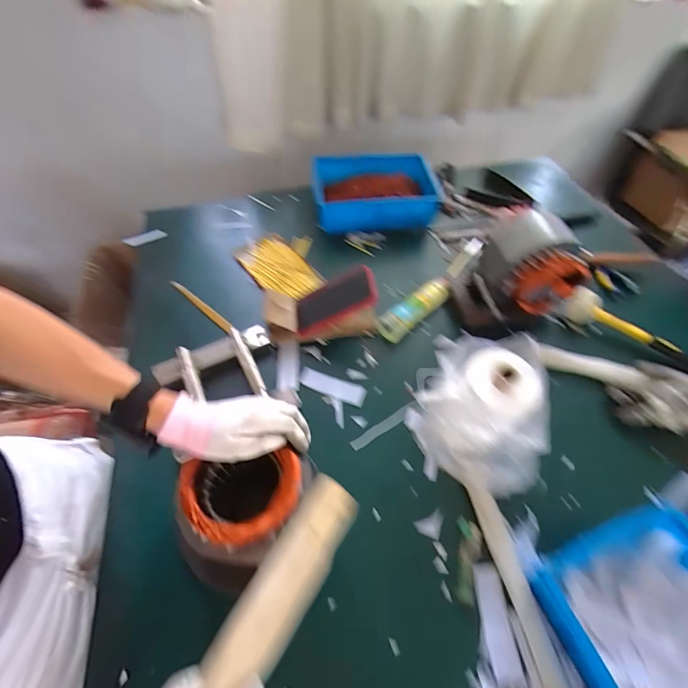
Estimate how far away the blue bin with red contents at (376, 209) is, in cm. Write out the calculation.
Endpoints: (313, 197), (440, 190)
Real span ≈ 31.6 cm
Apparent span = √((440 - 313)² + (197 - 190)²) = 127 px
Focal length ≈ 340 px
Depth = focal length · real span / apparent span = 340 · 31.6 / 127 = 84.6 cm
